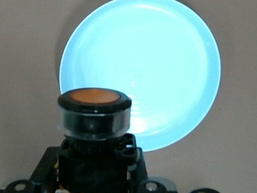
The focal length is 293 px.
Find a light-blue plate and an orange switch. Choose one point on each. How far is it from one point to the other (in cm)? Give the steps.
Light-blue plate: at (154, 60), depth ~ 34.2 cm
Orange switch: at (93, 136), depth ~ 12.8 cm
Difference across the image ~ 6.8 cm
Depth difference = 34.2 - 12.8 = 21.4 cm
Distance = sqrt(difference across the image**2 + depth difference**2) = sqrt(6.8**2 + 21.4**2) = 22.5 cm
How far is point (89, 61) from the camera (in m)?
0.333
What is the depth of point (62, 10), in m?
0.321
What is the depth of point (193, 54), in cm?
34.2
